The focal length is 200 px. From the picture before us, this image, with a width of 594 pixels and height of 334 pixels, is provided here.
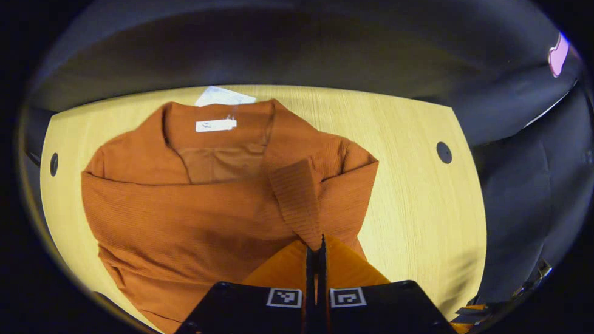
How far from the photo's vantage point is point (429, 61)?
16.6 centimetres

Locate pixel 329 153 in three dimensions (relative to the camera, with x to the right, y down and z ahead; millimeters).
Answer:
(37, -17, 218)

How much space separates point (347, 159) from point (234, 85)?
18.3cm

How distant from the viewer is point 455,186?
26.9 cm

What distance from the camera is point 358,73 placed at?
0.220 m

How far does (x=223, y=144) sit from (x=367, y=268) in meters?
0.191

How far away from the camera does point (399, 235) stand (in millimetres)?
222

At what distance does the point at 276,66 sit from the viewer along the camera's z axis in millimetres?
200

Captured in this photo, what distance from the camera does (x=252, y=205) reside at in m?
0.183

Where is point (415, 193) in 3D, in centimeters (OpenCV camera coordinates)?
(17.5, 4.8, 24.9)

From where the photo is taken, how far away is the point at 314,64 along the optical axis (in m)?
0.199

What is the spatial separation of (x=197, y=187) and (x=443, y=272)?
387 millimetres

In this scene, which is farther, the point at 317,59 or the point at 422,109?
the point at 422,109

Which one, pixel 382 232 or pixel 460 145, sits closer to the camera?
pixel 382 232

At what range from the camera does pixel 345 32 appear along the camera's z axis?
5.50 inches

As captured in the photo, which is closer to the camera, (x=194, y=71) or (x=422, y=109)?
(x=194, y=71)

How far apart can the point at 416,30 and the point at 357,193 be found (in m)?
0.214

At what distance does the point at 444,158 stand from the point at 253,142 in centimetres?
32.6

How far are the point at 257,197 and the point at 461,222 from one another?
1.143 ft

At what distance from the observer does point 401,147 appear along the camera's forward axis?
265 mm

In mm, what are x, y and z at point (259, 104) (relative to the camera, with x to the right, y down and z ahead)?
(-48, -86, 226)
